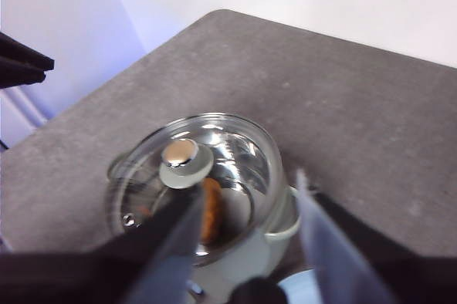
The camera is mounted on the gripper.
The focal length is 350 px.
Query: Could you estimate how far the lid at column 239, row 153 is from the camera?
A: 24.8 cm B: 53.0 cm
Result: B
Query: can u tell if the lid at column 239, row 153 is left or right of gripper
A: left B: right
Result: A
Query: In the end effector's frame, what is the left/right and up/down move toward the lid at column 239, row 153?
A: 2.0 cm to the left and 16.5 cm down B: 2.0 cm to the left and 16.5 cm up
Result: A
